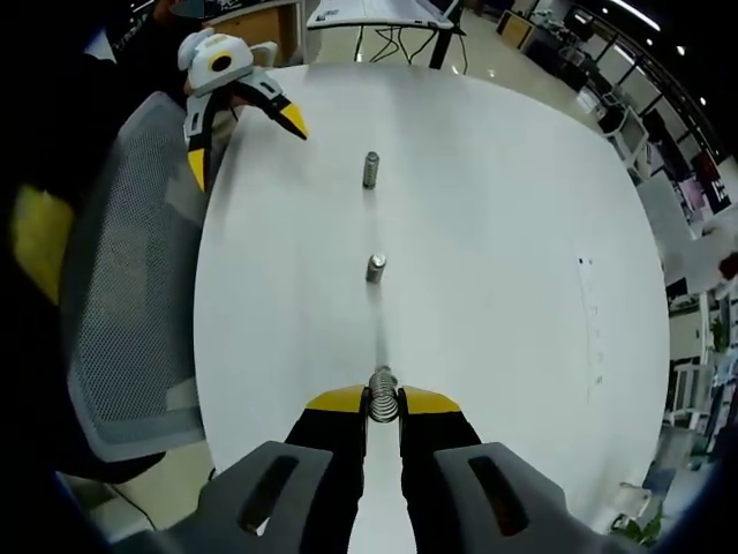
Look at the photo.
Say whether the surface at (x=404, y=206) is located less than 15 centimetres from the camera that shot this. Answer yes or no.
No.

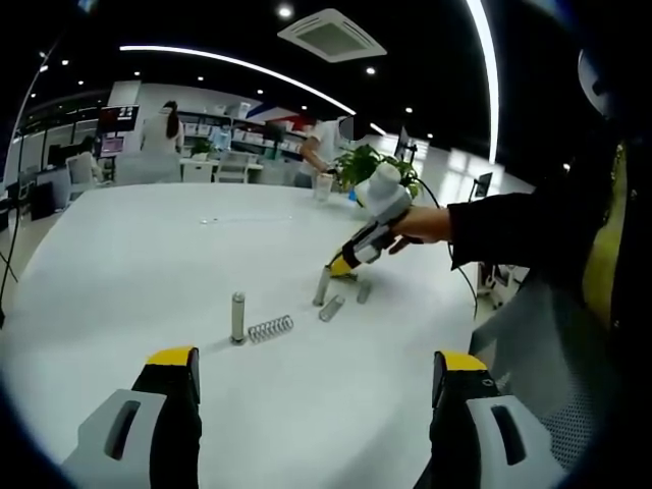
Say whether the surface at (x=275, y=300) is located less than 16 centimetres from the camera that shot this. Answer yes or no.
No.

